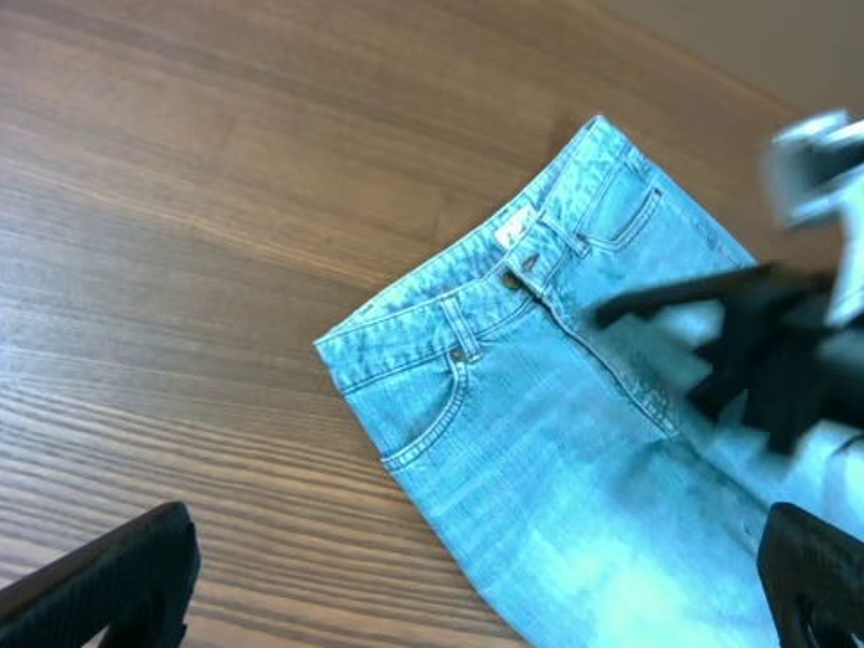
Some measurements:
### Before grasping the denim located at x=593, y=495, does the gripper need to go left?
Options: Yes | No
No

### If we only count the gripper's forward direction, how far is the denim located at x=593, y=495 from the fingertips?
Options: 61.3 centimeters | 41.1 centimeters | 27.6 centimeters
27.6 centimeters

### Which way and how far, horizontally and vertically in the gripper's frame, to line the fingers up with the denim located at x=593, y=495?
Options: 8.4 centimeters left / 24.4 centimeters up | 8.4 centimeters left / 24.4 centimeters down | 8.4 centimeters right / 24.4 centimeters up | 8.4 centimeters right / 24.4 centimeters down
8.4 centimeters right / 24.4 centimeters down

